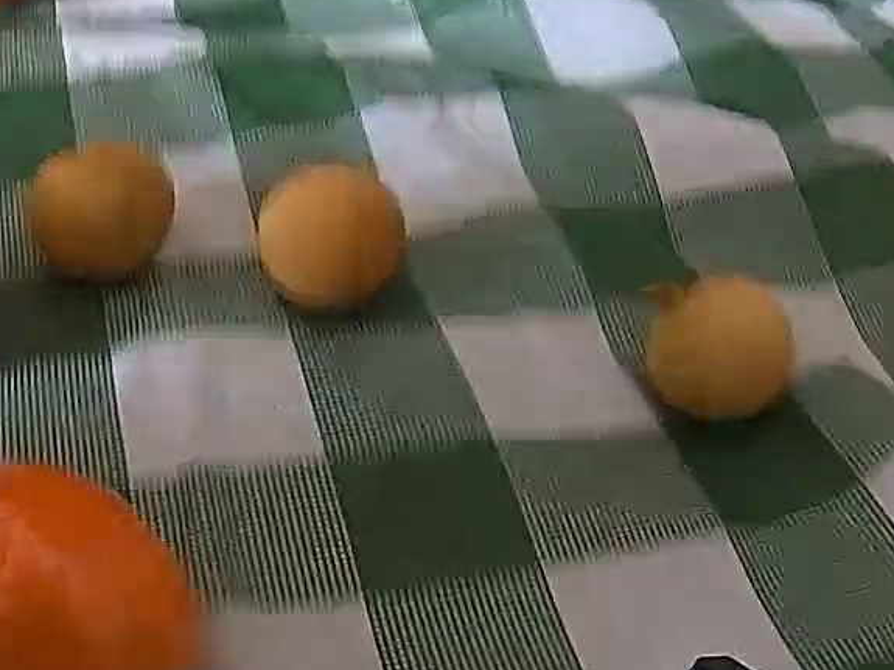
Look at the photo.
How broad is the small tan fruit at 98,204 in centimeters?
Something like 3 cm.
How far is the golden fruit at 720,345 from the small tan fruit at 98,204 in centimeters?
Roughly 11 cm in a straight line.
